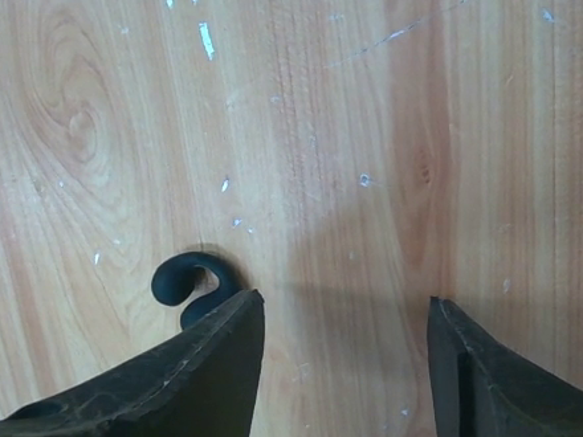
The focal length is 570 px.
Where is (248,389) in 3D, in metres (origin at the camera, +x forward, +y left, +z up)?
(0.130, 0.009, -0.039)

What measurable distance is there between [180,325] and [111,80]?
0.074 metres

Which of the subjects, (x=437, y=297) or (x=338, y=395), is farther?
(x=338, y=395)

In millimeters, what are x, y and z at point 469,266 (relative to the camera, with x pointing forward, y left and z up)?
(140, -46, -12)

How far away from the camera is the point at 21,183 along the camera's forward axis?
0.190 meters

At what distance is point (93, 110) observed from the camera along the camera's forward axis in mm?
172

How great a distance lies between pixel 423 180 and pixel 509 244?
0.087 ft

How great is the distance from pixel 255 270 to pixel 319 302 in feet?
0.069

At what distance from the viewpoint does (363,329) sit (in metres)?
0.158

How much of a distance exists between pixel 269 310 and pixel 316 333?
0.015m

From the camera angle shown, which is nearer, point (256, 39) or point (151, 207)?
point (256, 39)

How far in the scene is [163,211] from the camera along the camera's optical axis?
0.172 metres

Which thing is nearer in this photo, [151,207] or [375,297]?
[375,297]

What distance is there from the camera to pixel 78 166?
0.589ft

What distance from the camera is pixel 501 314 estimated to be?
14.0 cm

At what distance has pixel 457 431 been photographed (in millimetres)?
91

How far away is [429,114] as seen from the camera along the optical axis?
134 millimetres

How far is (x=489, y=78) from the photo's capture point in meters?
0.126

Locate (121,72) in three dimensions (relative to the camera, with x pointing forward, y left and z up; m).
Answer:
(0.164, 0.046, 0.040)

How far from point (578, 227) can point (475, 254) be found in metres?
0.026

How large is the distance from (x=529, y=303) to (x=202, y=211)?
0.306ft
